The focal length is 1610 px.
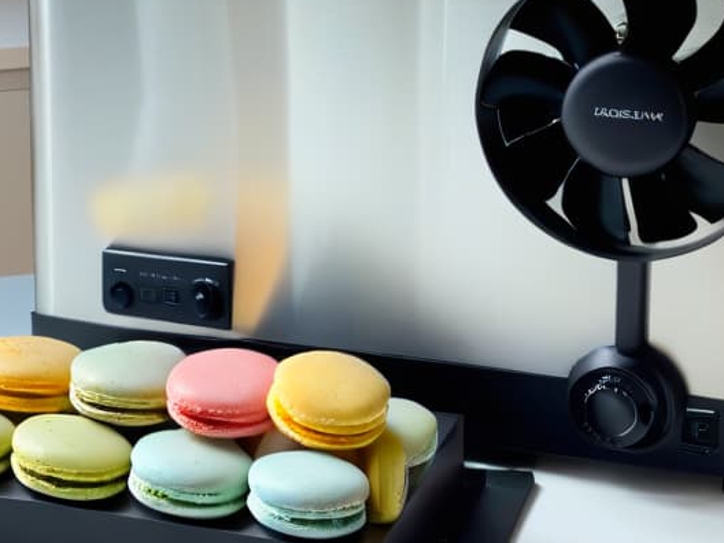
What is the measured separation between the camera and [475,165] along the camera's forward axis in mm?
902

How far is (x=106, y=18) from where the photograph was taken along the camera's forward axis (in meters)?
0.95

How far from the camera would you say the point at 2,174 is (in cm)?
203

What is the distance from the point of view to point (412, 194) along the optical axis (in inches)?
36.4

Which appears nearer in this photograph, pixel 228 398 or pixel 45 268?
pixel 228 398

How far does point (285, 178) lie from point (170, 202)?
0.08 m

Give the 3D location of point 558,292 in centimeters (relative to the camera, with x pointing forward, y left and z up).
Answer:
(91, -11, -1)

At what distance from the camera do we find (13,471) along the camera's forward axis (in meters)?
0.81

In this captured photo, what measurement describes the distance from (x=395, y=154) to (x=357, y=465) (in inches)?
8.5

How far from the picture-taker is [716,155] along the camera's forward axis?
848 millimetres

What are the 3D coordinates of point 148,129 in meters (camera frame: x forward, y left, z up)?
(0.96, 0.13, 0.09)

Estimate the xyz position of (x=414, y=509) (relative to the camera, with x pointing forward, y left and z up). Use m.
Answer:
(0.80, -0.03, -0.12)

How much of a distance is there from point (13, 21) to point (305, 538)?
147 centimetres

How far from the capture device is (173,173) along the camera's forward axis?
0.96 m

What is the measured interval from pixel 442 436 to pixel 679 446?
147 millimetres

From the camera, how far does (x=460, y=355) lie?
0.95m

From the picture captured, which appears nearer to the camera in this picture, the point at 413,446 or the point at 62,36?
the point at 413,446

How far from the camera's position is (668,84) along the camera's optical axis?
2.68 ft

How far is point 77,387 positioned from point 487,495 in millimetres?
242

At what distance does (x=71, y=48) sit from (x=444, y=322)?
28 cm
